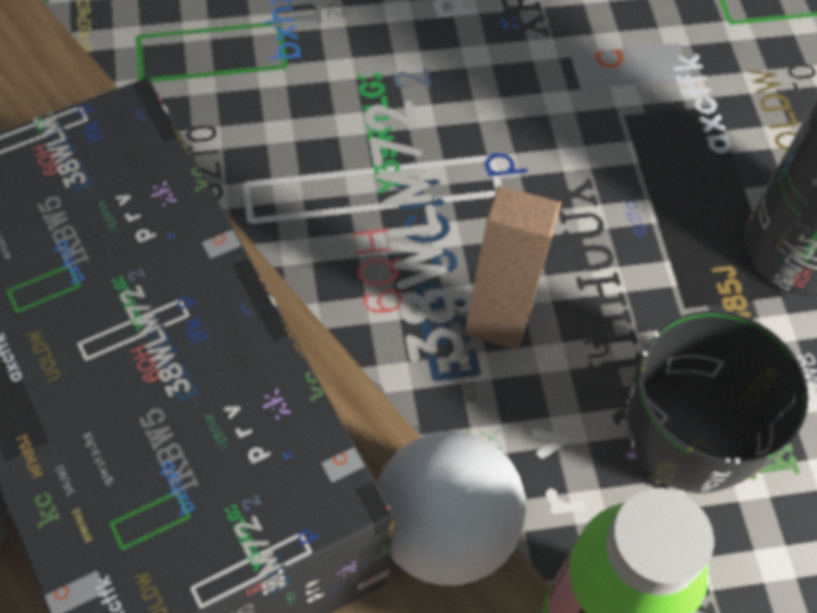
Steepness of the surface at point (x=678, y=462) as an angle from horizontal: 88°
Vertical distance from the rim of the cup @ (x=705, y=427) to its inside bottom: 0.04 metres
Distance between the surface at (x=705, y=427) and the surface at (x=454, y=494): 0.13 metres
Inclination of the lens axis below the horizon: 60°
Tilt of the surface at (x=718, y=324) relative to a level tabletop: 89°
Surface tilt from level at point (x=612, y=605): 66°
